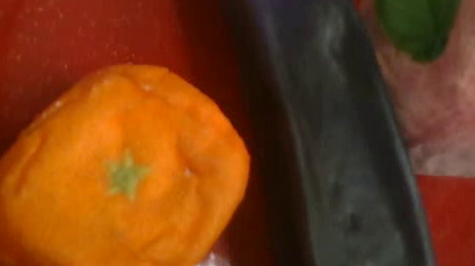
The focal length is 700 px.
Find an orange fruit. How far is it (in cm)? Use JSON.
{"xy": [121, 187], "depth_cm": 15.1}
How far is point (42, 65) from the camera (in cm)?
19.5
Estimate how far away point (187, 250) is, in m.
0.156
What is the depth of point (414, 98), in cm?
19.5
